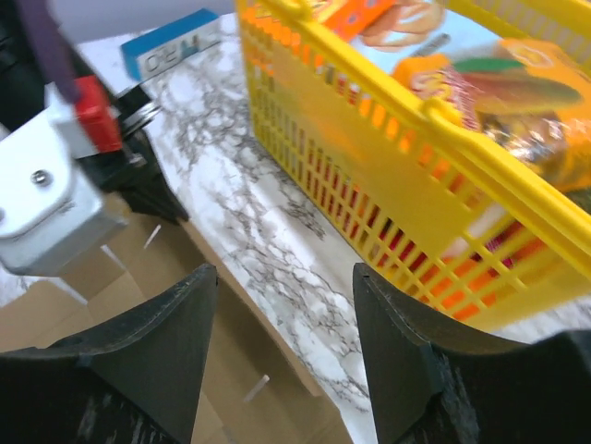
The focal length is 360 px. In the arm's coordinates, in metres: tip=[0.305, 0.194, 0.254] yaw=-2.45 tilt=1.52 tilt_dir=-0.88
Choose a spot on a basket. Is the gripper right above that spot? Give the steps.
Basket: at (366, 147)
Where the gripper would land: (260, 391)
Error right in the image ≈ 0.075 m
Error up in the image ≈ 0.168 m
Image right, in the arm's axes = (cos(yaw), sin(yaw)) = (cos(-2.45), sin(-2.45)) = (-0.770, -0.638)
Image up, in the arm's axes = (-sin(yaw), cos(yaw)) = (0.638, -0.770)
Move = error right × image right + error up × image up = 0.075 × (-0.770, -0.638) + 0.168 × (0.638, -0.770) = (0.049, -0.177) m
Goal = tip + move = (0.305, 0.194) + (0.049, -0.177) = (0.354, 0.017) m
Length of the move = √(0.049² + (-0.177)²) = 0.184 m
Lined up (within 0.02 m)? 0.184 ≥ 0.02, so no
